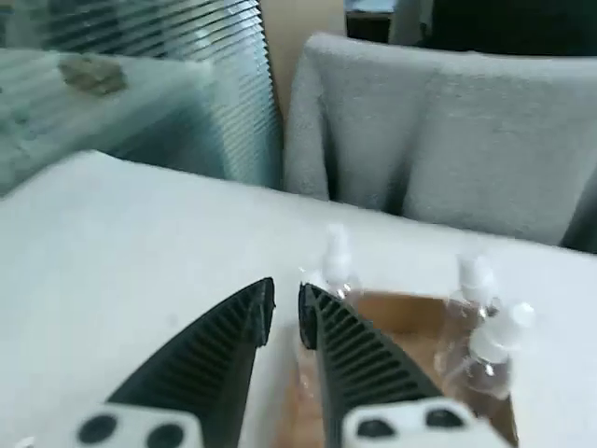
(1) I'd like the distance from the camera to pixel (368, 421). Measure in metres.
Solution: approx. 0.075 metres
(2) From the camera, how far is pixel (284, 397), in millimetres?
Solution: approx. 366 millimetres
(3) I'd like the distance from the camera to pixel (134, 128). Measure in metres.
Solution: approx. 0.894 metres
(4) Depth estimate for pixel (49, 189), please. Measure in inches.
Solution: approx. 26.4 inches
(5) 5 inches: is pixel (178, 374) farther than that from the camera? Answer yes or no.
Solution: no
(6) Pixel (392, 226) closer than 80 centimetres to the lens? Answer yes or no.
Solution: yes
